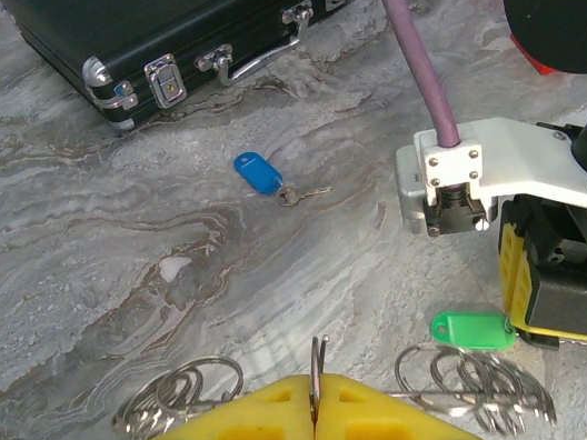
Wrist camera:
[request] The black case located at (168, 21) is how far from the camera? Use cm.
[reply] 35.0 centimeters.
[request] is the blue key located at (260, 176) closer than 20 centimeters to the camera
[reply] No.
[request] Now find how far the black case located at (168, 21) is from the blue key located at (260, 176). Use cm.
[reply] 14.5 centimeters.
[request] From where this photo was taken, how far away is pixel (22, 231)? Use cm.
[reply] 32.6 centimeters.
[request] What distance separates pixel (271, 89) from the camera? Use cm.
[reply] 39.8 centimeters.
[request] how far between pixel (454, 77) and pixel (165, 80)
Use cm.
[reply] 24.9 centimeters.
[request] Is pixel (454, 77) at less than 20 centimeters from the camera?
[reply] No.
